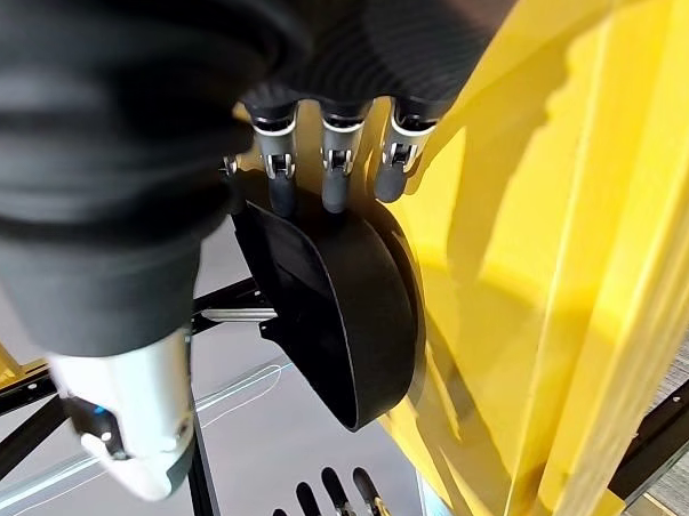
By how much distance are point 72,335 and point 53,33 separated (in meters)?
0.04

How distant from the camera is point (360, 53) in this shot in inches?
2.79

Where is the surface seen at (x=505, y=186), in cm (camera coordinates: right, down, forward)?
(5.0, -2.2, 11.8)

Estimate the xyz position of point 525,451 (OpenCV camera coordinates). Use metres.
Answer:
(0.076, 0.083, 0.156)

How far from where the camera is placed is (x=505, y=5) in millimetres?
68

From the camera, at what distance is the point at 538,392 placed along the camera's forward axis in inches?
5.39

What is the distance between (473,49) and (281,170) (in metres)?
0.11

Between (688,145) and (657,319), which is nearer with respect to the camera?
(688,145)

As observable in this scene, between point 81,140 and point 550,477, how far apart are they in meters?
0.20

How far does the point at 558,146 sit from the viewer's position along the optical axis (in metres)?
0.10

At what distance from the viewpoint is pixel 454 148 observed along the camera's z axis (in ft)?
0.43

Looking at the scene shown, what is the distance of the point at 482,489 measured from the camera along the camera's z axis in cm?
20.1

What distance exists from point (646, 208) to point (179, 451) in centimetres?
12.2

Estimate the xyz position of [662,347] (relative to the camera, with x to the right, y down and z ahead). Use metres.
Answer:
(0.104, 0.030, 0.124)

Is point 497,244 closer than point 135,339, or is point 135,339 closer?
point 135,339

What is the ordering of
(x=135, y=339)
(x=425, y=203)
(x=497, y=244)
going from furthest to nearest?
(x=425, y=203), (x=497, y=244), (x=135, y=339)

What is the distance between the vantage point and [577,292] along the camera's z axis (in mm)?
113

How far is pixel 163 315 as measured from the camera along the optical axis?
60mm

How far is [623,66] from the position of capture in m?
0.08

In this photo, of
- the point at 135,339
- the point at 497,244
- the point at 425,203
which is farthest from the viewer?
the point at 425,203

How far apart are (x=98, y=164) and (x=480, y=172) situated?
0.11m

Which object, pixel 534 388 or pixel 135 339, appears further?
pixel 534 388

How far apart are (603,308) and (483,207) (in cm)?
4.6
